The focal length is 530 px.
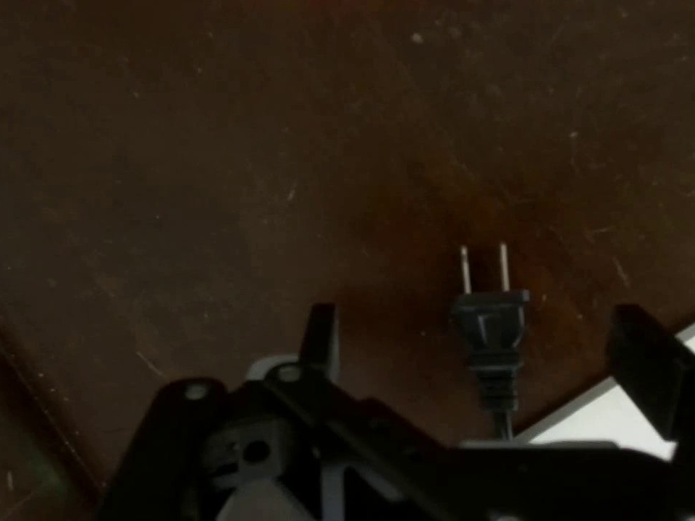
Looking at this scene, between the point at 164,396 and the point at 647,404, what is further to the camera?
the point at 647,404

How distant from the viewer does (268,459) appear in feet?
0.384

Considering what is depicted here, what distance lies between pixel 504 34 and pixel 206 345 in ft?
0.476

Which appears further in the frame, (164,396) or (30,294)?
(30,294)

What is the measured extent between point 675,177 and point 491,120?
61 millimetres

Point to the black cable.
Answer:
[495, 350]

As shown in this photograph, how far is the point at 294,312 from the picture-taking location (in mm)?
184

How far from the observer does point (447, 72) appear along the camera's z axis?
0.173m

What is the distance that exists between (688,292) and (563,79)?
0.079 m

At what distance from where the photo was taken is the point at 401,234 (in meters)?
0.178

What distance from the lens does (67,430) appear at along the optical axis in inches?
7.80

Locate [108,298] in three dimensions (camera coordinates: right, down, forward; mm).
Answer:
(-85, 14, 193)

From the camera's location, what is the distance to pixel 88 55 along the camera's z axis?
0.625 feet

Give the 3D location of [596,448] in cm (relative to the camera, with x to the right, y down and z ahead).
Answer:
(4.4, 3.4, 9.3)

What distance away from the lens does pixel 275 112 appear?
0.182 metres

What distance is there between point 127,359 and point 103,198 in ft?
0.190

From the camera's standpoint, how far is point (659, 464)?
86 millimetres
